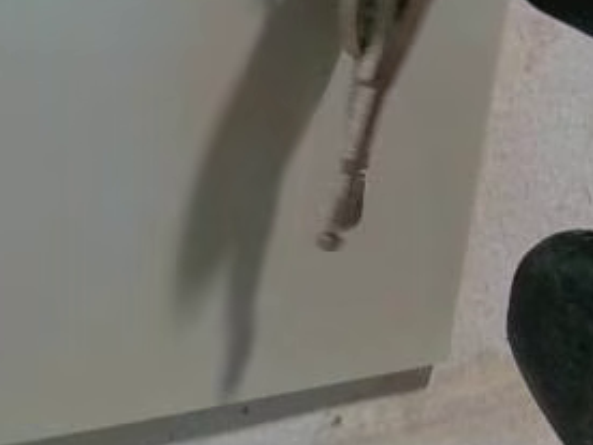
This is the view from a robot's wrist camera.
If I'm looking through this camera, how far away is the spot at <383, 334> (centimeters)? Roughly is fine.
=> around 26 centimeters
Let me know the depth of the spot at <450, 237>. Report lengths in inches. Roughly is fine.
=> around 10 inches
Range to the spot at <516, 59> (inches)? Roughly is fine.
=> around 10 inches
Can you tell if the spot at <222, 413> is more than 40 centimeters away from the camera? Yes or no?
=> no
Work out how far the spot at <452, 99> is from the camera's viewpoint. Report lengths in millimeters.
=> around 243 millimeters
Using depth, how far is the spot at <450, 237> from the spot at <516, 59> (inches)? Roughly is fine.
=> around 2 inches
